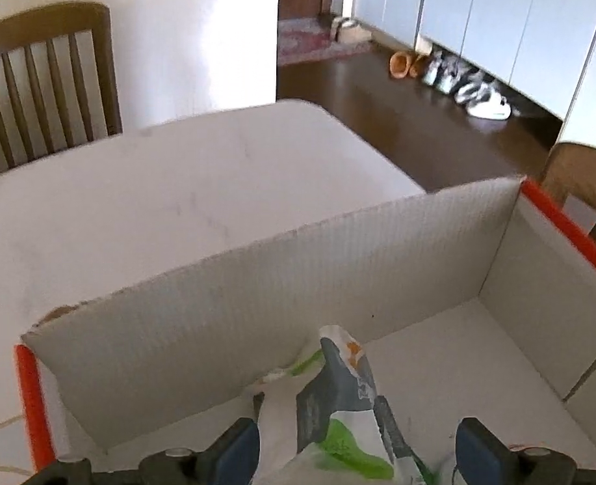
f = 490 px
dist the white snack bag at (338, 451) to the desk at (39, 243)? Around 0.321m, point to point.
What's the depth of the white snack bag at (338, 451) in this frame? Roughly 0.174m.
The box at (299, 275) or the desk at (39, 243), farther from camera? The desk is deeper.
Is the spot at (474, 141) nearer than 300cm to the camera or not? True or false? true
